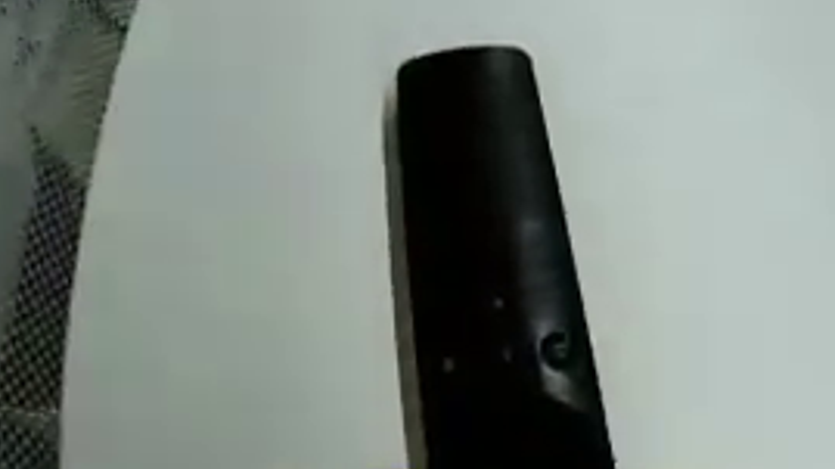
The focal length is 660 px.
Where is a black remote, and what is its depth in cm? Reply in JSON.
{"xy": [519, 448], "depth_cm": 11.6}
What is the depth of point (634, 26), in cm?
20.5
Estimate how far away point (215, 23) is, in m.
0.205
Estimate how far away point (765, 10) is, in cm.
21.1
